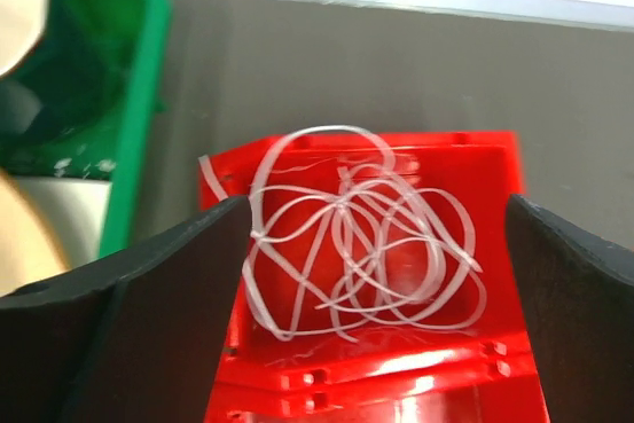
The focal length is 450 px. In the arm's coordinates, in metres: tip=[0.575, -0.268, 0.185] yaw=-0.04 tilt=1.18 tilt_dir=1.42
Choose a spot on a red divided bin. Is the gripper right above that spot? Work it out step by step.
Red divided bin: at (311, 374)
Going straight down, the gripper lands at: (314, 245)
Offset right in the picture ≈ -0.007 m
Offset up in the picture ≈ -0.065 m
Picture right, in the arm's axes = (cos(yaw), sin(yaw)) = (cos(-0.04), sin(-0.04)) = (0.999, -0.040)
Picture up, in the arm's axes = (-sin(yaw), cos(yaw)) = (0.040, 0.999)
Move = offset right × picture right + offset up × picture up = -0.007 × (0.999, -0.040) + (-0.065) × (0.040, 0.999) = (-0.010, -0.065) m
New position = tip + move = (0.575, -0.268) + (-0.010, -0.065) = (0.565, -0.333) m
Distance to move = √((-0.010)² + (-0.065)²) = 0.066 m
Lined up (within 0.02 m)? 0.066 ≥ 0.02, so no
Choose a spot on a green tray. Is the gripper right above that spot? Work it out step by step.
Green tray: at (119, 10)
Going straight down, the gripper lands at: (314, 245)
Offset right in the picture ≈ -0.126 m
Offset up in the picture ≈ 0.129 m
Picture right, in the arm's axes = (cos(yaw), sin(yaw)) = (cos(-0.04), sin(-0.04)) = (0.999, -0.040)
Picture up, in the arm's axes = (-sin(yaw), cos(yaw)) = (0.040, 0.999)
Move = offset right × picture right + offset up × picture up = -0.126 × (0.999, -0.040) + 0.129 × (0.040, 0.999) = (-0.121, 0.134) m
New position = tip + move = (0.575, -0.268) + (-0.121, 0.134) = (0.454, -0.134) m
Distance to move = √((-0.121)² + 0.134²) = 0.181 m
Lined up (within 0.02 m)? 0.181 ≥ 0.02, so no
